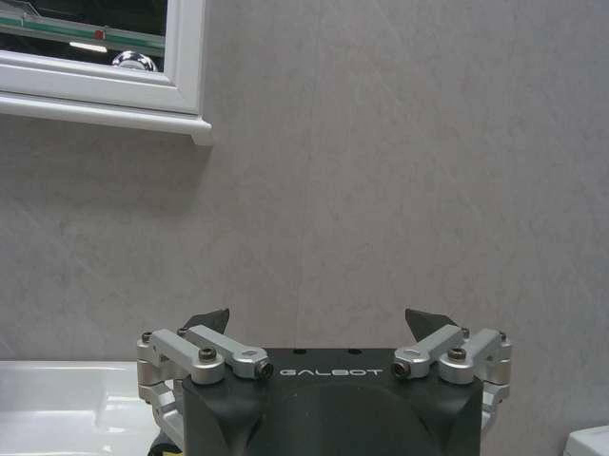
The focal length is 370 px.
Guess how far pixel column 550, row 408 is from the lens. In millimetres, please.

Seen from the camera, pixel column 550, row 408 lies at a depth of 760 mm.

What is the range offset of pixel column 383, row 199 behind pixel column 50, row 147? In millimetres, please.

The difference in camera distance, pixel column 383, row 199 minus pixel column 50, row 147, is 111 mm.

What depth does the camera see pixel column 566, row 433 at? In millimetres, please.

Seen from the camera, pixel column 566, row 433 lies at a depth of 769 mm.

Guess how far pixel column 230, row 297 is from the lens. In millimetres, please.

Pixel column 230, row 297 lies at roughly 634 mm from the camera.

Is pixel column 166, row 144 at less than 290 mm from the camera?

nope

please estimate depth for pixel column 53, row 257
In millimetres, please.

The range from the camera to pixel column 53, row 257 is 571 mm.

